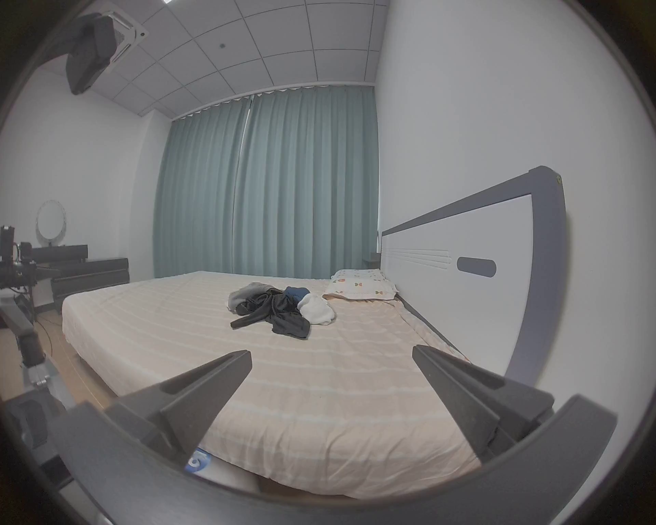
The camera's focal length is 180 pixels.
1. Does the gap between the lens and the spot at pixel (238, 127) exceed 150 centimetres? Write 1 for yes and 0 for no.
1
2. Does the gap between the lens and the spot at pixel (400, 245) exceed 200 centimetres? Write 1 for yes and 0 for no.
0
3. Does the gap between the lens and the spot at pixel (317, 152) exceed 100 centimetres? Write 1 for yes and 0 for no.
1
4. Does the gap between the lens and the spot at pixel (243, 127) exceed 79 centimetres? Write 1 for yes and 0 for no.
1
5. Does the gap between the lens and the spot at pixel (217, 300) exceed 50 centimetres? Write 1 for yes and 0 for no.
1
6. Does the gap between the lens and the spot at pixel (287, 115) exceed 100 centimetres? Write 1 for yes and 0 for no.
1
